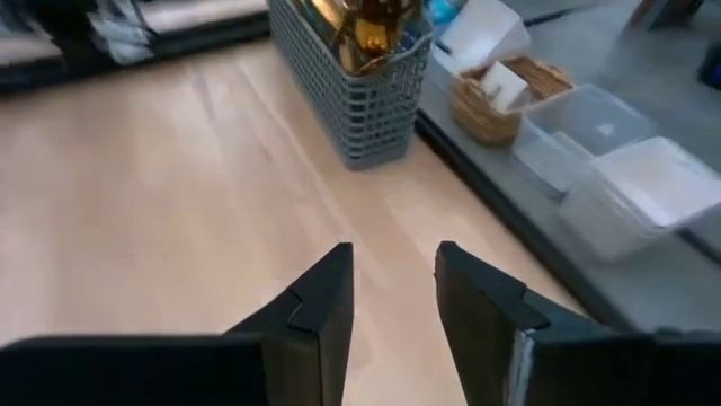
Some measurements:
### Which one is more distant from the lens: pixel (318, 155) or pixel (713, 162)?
pixel (713, 162)

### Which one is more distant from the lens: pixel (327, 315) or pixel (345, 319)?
pixel (345, 319)

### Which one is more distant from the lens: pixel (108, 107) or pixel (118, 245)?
pixel (108, 107)

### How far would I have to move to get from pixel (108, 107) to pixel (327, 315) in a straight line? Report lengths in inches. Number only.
21.8

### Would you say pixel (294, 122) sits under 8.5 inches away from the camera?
no

